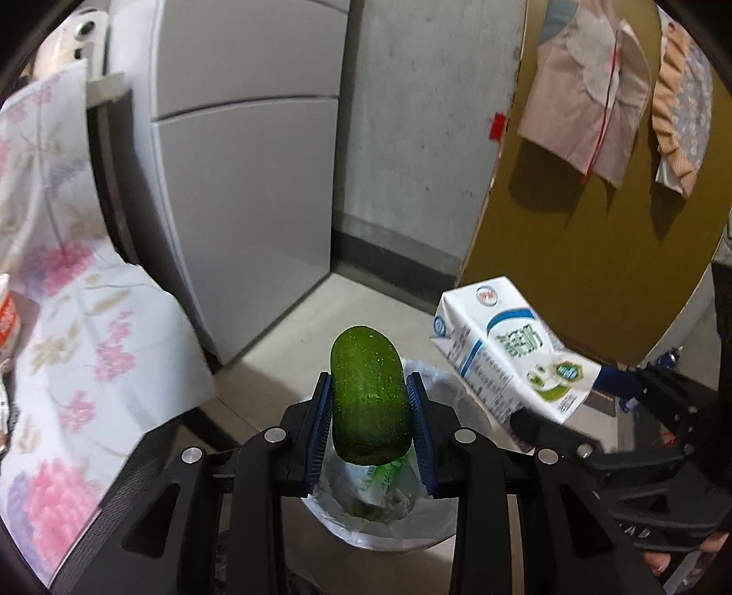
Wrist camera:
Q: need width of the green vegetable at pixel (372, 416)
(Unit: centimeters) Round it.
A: 3
